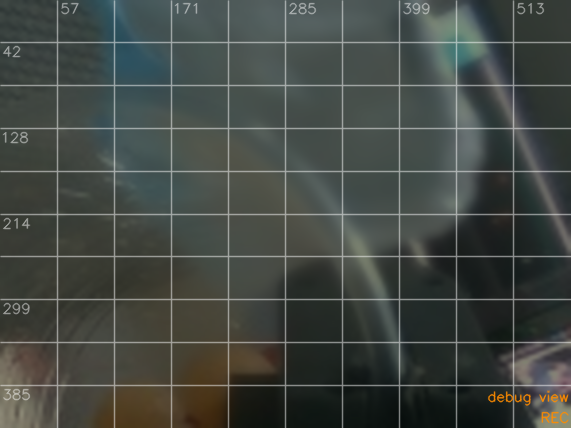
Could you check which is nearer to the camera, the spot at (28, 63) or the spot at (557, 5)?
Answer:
That would be the spot at (28, 63).
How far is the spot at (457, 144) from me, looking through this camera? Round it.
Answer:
Looks like 8 inches.
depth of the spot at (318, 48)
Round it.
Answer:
The spot at (318, 48) sits about 7 inches away.
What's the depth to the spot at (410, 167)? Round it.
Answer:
It's roughly 8 inches from the lens.
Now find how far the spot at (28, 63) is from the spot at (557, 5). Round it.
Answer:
approx 118 inches
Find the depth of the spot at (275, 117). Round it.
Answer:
About 8 inches from the camera.
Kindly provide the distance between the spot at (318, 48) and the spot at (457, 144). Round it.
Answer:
It comes to 2 inches.
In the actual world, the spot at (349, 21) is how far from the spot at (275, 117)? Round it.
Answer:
About 1 inch.
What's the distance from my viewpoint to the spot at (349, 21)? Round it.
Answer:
Depth: 7 inches.
